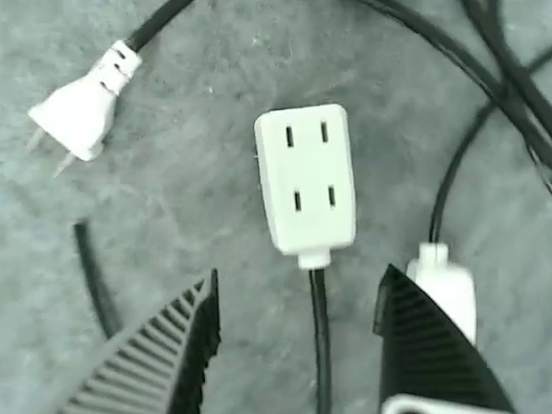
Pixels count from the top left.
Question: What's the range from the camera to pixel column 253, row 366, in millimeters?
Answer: 176 millimeters

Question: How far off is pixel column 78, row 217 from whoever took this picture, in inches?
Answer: 6.2 inches

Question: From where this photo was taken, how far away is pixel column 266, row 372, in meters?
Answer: 0.177 meters

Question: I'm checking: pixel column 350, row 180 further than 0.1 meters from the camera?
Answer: yes

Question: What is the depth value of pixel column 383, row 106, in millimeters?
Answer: 152 millimeters

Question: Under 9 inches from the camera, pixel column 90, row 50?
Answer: yes

